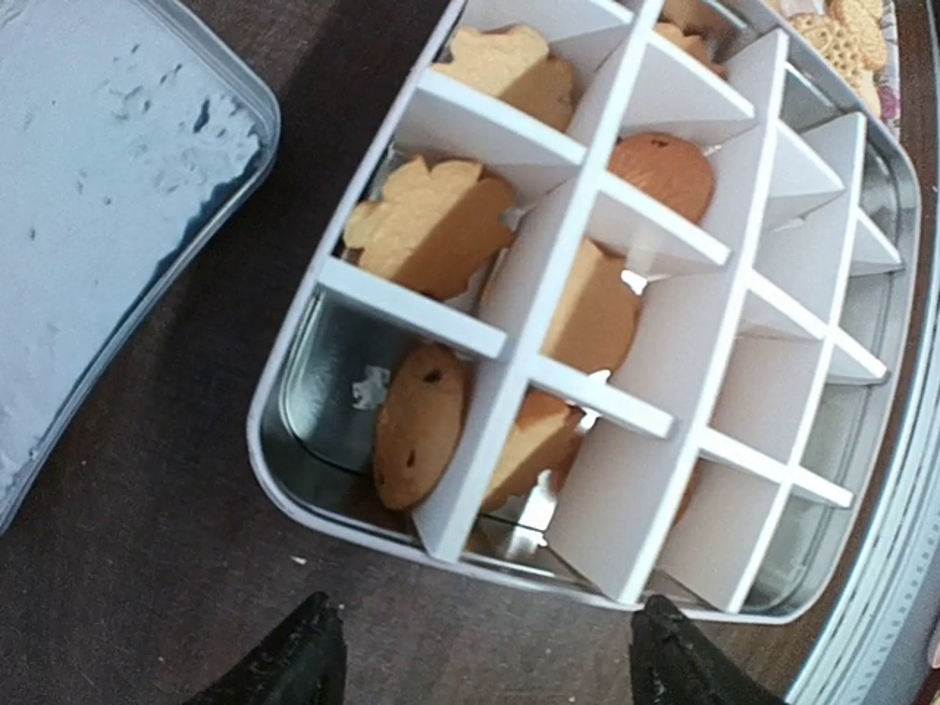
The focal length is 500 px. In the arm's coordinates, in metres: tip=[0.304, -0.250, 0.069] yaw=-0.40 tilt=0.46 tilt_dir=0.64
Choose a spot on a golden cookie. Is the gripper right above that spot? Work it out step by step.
Golden cookie: pixel (664, 165)
Spot straight below the gripper: (442, 527)
Error right in the image ≈ 0.061 m
Error up in the image ≈ 0.113 m
Image right, in the arm's axes = (cos(yaw), sin(yaw)) = (cos(-0.40), sin(-0.40)) = (0.921, -0.389)
Image up, in the arm's axes = (-sin(yaw), cos(yaw)) = (0.389, 0.921)
Move = error right × image right + error up × image up = 0.061 × (0.921, -0.389) + 0.113 × (0.389, 0.921) = (0.100, 0.080) m
Target = tip + move = (0.304, -0.250) + (0.100, 0.080) = (0.404, -0.170) m
Length of the move = √(0.100² + 0.080²) = 0.128 m
Lined up (within 0.02 m)? 0.128 ≥ 0.02, so no
